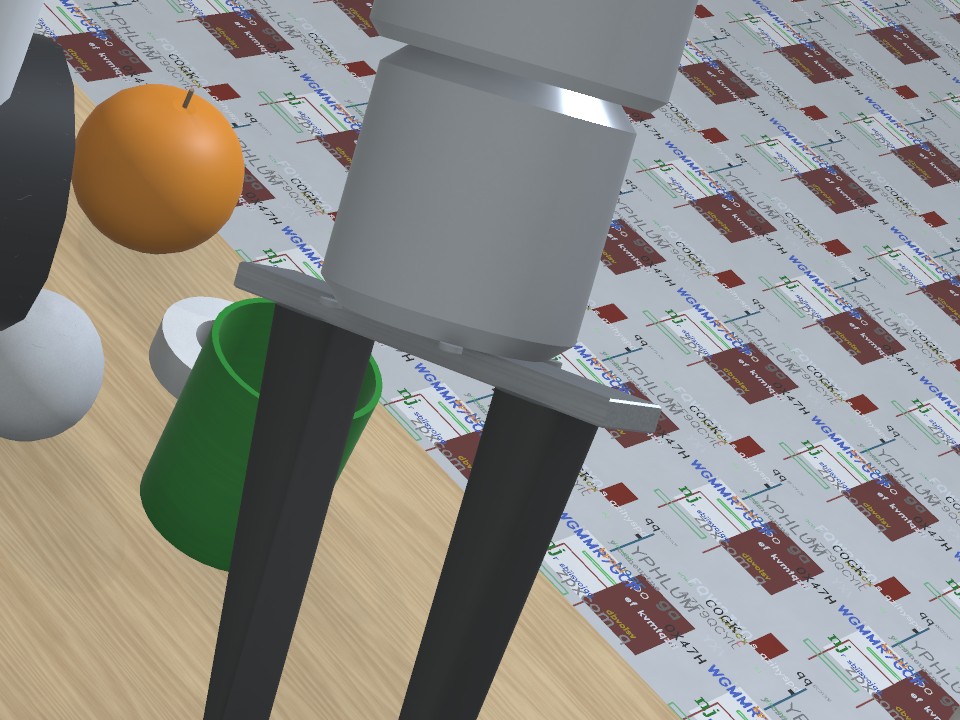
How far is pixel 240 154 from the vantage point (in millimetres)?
1323

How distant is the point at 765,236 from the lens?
324.9 centimetres

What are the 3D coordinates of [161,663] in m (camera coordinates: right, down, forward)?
(-0.131, 0.125, 1.129)

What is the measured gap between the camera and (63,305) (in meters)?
1.17

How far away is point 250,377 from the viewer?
121.7 cm

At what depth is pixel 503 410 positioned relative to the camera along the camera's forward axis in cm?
55.1

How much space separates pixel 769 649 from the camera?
8.670ft

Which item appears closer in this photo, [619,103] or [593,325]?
[619,103]

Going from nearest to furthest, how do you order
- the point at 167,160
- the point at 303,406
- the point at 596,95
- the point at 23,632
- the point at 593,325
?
the point at 596,95
the point at 303,406
the point at 23,632
the point at 167,160
the point at 593,325

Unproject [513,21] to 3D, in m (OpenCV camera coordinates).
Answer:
(0.007, -0.066, 0.538)

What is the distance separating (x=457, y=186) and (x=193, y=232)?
0.78 meters

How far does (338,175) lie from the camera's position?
2.97m

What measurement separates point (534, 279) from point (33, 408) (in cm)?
63.9

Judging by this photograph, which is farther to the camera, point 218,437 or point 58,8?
point 58,8

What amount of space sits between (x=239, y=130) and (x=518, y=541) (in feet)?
7.97

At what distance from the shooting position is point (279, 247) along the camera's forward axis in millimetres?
2817

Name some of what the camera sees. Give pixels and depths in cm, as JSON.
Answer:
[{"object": "ball", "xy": [48, 369], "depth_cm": 115.5}]

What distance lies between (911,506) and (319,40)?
0.86 metres
